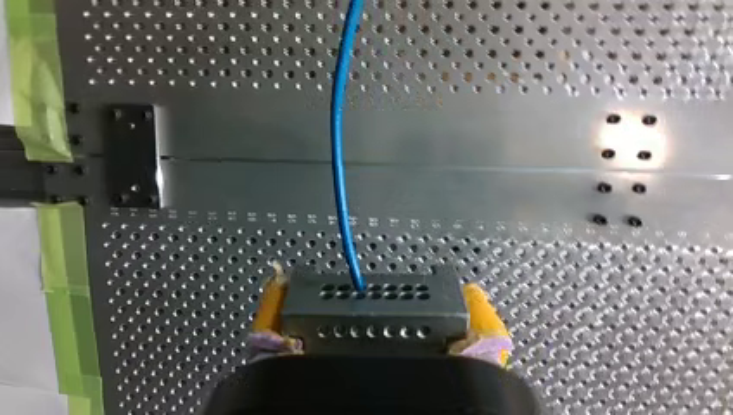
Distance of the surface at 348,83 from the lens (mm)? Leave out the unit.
470
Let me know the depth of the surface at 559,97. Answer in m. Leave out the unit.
0.455
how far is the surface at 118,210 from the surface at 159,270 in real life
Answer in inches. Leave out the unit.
2.8
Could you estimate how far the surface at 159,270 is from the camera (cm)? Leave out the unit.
53.0
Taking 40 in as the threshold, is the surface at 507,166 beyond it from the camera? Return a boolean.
False
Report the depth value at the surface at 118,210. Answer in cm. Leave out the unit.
52.0
